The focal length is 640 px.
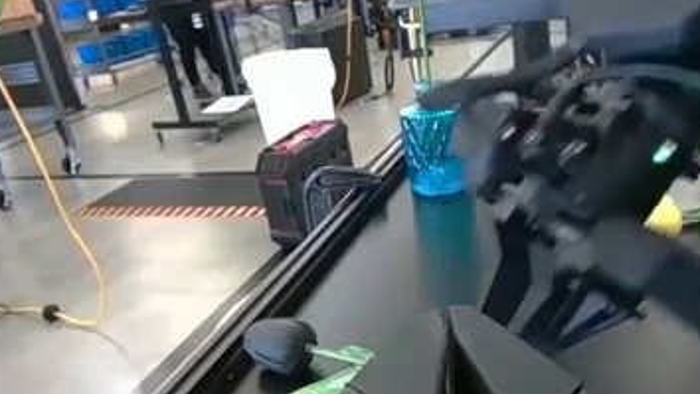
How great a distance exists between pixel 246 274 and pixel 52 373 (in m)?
0.718

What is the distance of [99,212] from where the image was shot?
334.7 cm

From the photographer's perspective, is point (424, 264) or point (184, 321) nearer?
point (424, 264)

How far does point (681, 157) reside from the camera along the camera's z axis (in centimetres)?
28.2

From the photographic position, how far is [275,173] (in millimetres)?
2406

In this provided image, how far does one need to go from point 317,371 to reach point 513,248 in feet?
0.492

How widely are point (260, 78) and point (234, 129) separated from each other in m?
1.196

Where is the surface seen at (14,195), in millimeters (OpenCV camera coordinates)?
(-1974, -8, 3888)

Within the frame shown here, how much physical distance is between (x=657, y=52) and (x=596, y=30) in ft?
0.084

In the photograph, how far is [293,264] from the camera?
20.63 inches

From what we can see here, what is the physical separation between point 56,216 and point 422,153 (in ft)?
10.608

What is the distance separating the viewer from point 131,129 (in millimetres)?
4875

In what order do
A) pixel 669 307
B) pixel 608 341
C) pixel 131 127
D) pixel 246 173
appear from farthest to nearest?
pixel 131 127 > pixel 246 173 > pixel 608 341 > pixel 669 307

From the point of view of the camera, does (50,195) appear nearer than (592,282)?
No

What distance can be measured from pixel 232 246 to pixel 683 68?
251.6 cm

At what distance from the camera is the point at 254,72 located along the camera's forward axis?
3.204 meters

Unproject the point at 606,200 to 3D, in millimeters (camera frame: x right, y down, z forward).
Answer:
(111, 2, 270)

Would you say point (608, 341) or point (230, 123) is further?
point (230, 123)

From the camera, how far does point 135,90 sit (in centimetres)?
585.5

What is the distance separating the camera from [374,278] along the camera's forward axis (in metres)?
0.503

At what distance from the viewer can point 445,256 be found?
20.28 inches

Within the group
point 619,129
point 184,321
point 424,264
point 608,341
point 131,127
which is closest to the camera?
point 619,129

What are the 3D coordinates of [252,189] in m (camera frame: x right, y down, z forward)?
(-0.489, -0.037, 3.277)
